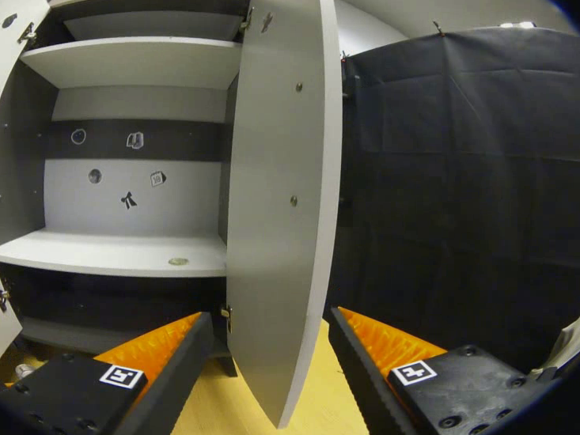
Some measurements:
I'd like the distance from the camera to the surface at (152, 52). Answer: 323 mm.
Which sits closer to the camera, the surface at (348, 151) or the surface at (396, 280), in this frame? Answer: The surface at (396, 280).
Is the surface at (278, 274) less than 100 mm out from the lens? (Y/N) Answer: N.
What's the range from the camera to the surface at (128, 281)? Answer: 569 mm.
